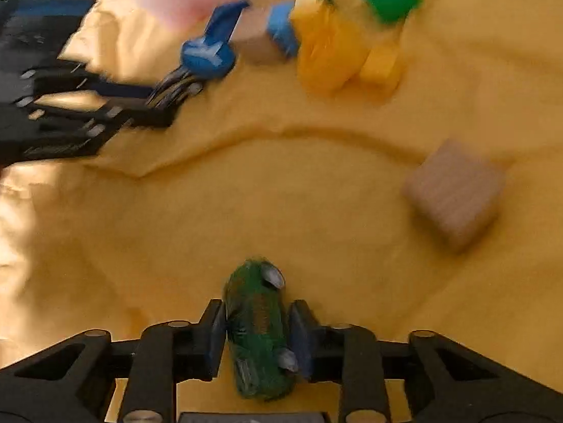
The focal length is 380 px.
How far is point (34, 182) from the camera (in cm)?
35.5
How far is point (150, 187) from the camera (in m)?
0.254
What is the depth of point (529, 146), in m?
0.132
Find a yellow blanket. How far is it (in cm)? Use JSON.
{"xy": [534, 46], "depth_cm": 14.1}
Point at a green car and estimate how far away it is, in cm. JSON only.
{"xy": [265, 366], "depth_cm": 13.1}
